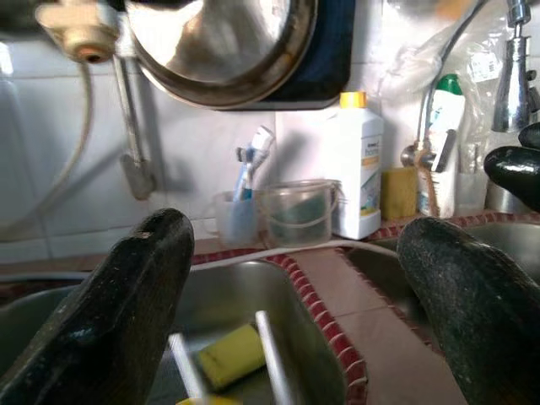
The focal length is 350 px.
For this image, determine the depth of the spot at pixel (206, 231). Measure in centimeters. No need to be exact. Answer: 59 cm.
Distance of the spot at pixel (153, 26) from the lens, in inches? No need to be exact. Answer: The camera is 18 in from the spot at pixel (153, 26).
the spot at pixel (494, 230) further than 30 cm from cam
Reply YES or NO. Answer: YES.
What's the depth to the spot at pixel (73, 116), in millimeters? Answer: 502 mm, roughly.
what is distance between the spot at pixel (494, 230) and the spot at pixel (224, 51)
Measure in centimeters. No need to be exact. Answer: Approximately 56 cm.
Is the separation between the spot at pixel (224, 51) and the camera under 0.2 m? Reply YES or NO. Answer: NO.
